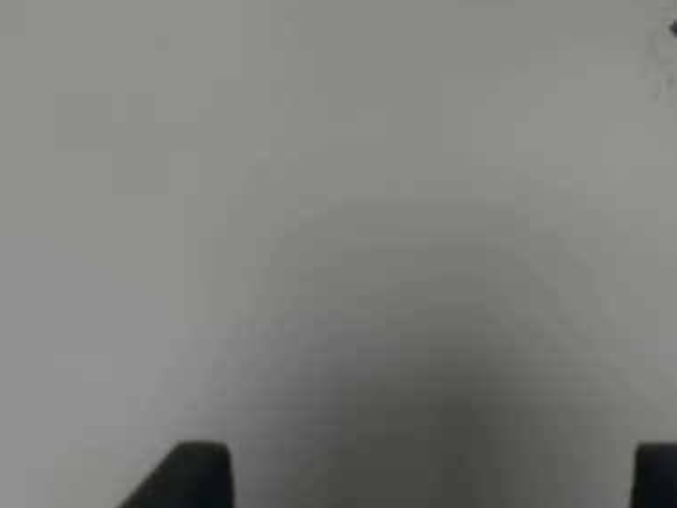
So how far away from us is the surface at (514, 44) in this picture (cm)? The camera is 40.4 cm from the surface at (514, 44).
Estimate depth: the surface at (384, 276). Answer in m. About 0.348 m from the camera.
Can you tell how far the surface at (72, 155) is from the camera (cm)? Around 37.0 cm.
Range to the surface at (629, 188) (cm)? 37.0 cm or so.
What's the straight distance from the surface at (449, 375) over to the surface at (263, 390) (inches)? Somewhere around 2.2 in.
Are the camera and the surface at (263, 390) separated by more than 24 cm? Yes.
